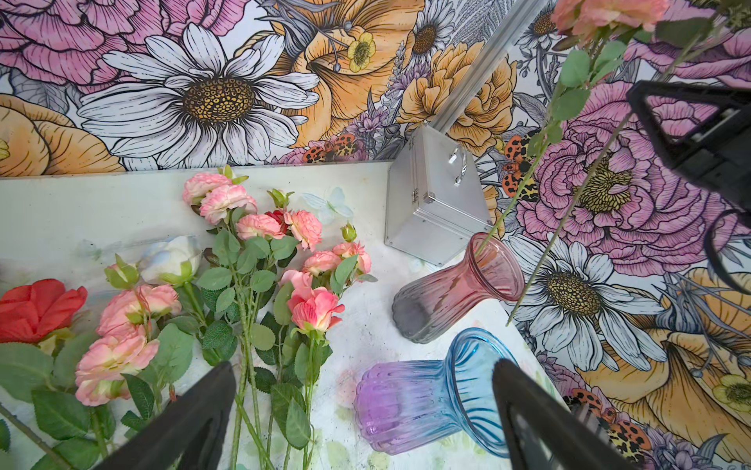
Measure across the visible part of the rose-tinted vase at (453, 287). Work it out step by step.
Physical size ≈ 22.5 cm
Edge pixels: (393, 316), (515, 258)
Size in pixels = √((515 - 393)² + (316 - 258)²) = 135 px
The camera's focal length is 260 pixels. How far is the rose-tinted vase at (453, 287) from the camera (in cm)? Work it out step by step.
Depth = focal length · physical size / size in pixels = 260 · 22.5 / 135 = 43.3 cm
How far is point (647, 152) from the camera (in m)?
0.472
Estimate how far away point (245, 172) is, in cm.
52.0
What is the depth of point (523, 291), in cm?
35.7
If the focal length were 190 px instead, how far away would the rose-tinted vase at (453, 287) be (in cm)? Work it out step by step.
Depth = focal length · physical size / size in pixels = 190 · 22.5 / 135 = 31.7 cm
